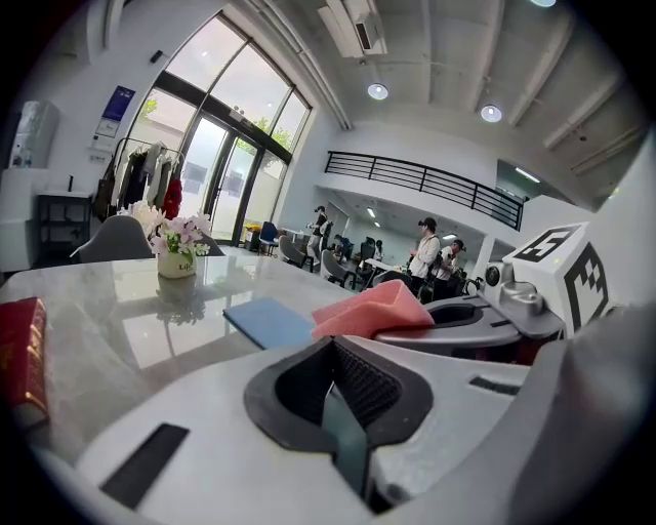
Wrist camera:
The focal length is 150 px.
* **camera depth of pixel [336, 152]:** 4468 millimeters
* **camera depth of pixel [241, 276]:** 537 millimeters
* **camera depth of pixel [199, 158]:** 1998 millimeters
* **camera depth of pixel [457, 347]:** 71 millimeters
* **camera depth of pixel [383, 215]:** 5346 millimeters
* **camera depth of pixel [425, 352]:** 82 millimeters
